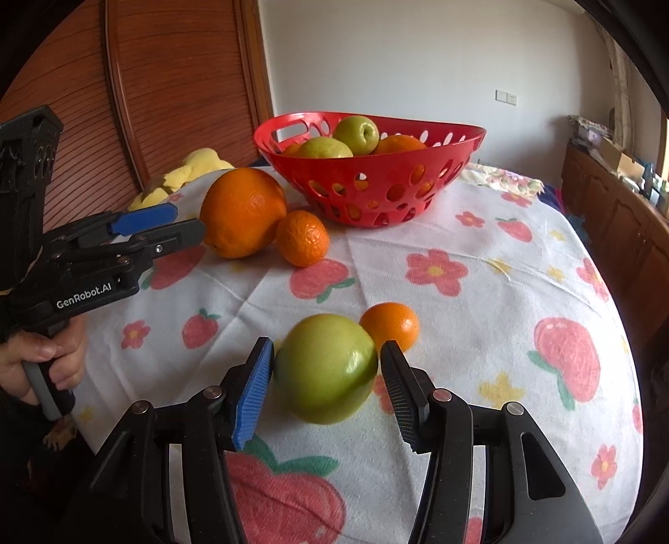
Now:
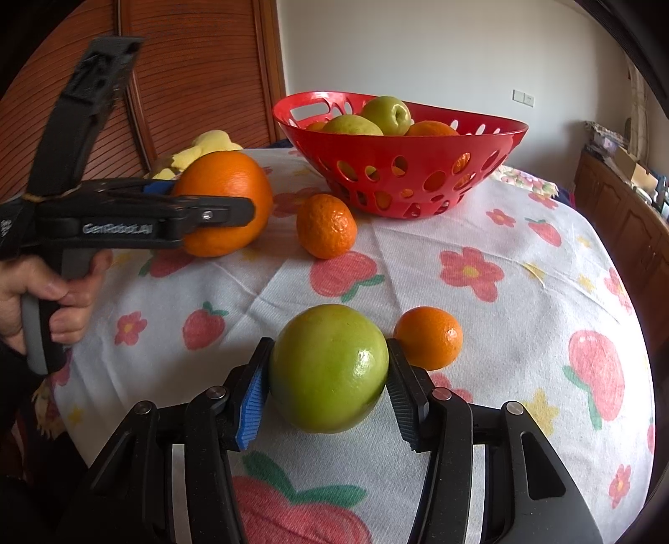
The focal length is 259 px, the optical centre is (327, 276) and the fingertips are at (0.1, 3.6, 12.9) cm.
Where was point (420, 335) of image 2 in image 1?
[379, 325]
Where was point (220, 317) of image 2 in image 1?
[214, 320]
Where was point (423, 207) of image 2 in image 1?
[390, 216]
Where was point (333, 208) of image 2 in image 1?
[307, 222]
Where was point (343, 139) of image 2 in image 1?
[312, 162]
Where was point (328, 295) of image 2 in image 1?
[305, 297]
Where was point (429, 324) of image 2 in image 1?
[387, 316]
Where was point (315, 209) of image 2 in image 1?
[291, 224]
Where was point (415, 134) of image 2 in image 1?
[378, 153]
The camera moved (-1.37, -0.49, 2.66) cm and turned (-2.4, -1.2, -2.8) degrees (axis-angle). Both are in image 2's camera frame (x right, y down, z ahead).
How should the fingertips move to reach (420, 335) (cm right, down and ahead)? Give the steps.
Same point in image 1: (379, 325)
Lens distortion: too large to triangulate
Estimated depth ≈ 11.1 cm
Right of the camera ≈ 4.3 cm
Down from the camera ≈ 2.7 cm
Offset = (right, down, depth) - fingertips = (4.3, 2.7, 11.1) - (0.1, 3.6, 12.9) = (4.2, -0.9, -1.8) cm
Would the fingertips close on that exact spot? maybe
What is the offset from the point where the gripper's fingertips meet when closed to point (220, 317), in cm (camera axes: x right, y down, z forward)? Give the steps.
Same point in image 1: (214, 320)
Lens distortion: too large to triangulate
Estimated depth ≈ 15.8 cm
Right of the camera ≈ -7.0 cm
Down from the camera ≈ 2.7 cm
Offset = (right, down, depth) - fingertips = (-7.0, 2.7, 15.8) - (0.1, 3.6, 12.9) = (-7.1, -0.9, 2.9) cm
Would the fingertips close on that exact spot? no
